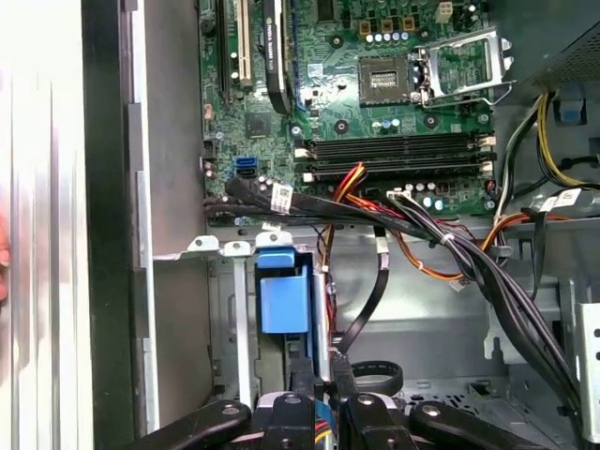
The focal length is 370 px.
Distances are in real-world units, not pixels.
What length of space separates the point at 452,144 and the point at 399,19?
0.385ft

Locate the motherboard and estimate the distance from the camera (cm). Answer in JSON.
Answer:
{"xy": [374, 84], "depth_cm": 31.4}

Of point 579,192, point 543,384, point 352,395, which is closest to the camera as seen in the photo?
point 352,395

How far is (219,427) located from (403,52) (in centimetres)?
31.6

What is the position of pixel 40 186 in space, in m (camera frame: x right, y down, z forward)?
(-0.245, -0.041, 0.350)

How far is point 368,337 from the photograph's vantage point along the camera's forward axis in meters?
0.325

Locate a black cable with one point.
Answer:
(377,292)

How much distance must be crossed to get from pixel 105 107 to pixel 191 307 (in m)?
0.166

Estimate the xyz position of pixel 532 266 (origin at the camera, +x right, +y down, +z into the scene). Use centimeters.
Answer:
(15.7, 2.5, 24.7)

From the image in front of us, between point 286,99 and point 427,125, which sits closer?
point 286,99

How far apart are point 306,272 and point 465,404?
0.205 m

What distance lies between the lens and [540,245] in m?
0.233

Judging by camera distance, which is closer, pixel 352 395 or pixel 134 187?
pixel 352 395

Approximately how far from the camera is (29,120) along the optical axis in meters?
0.353

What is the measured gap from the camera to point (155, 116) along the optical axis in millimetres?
236

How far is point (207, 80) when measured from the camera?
325 mm

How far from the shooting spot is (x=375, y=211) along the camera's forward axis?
25.9cm

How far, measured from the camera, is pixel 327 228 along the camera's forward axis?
0.871ft

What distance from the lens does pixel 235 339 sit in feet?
1.080
